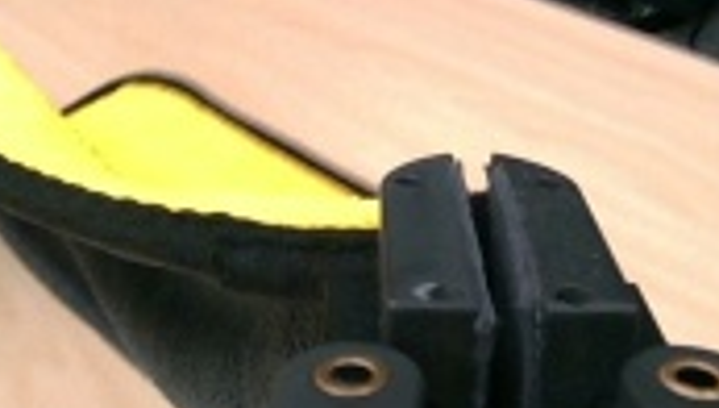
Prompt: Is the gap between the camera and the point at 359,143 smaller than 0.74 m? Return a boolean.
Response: true

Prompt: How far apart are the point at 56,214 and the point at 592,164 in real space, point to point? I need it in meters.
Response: 0.305 m

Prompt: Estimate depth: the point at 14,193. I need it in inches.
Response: 6.5 in

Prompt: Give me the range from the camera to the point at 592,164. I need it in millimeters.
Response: 414 mm

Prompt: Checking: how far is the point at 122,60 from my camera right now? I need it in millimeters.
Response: 522 mm

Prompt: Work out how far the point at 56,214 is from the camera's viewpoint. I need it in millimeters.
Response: 155 mm

